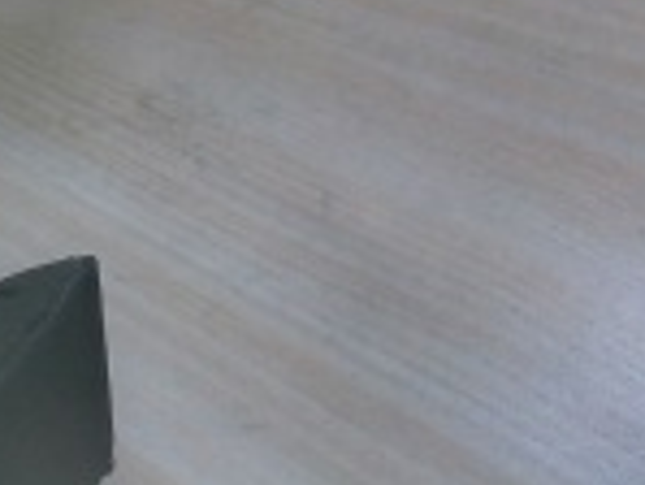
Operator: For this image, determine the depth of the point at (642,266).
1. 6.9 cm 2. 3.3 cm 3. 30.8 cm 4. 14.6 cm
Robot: 4
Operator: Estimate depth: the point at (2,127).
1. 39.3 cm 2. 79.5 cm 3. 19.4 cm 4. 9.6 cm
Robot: 3
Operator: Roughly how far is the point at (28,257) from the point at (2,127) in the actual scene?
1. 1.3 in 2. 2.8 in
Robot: 1
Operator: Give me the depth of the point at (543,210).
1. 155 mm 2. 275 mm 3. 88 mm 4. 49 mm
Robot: 1
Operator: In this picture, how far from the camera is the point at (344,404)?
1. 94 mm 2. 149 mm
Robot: 2
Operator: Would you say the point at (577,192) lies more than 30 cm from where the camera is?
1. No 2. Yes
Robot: 1
